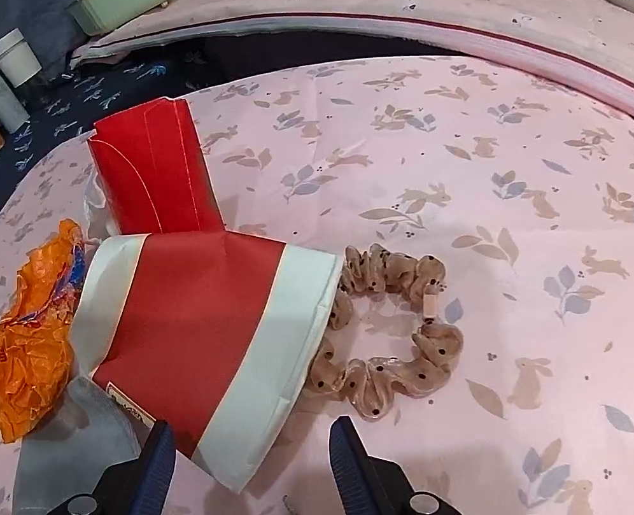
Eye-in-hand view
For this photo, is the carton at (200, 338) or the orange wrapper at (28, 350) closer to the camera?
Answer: The carton.
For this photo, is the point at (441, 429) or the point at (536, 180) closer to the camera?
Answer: The point at (441, 429).
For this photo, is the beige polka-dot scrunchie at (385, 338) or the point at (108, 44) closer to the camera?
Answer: The beige polka-dot scrunchie at (385, 338).
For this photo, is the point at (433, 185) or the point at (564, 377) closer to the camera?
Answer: The point at (564, 377).
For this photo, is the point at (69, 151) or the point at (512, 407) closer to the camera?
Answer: The point at (512, 407).
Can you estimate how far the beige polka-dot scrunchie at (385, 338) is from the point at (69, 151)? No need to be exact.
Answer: 429 millimetres.
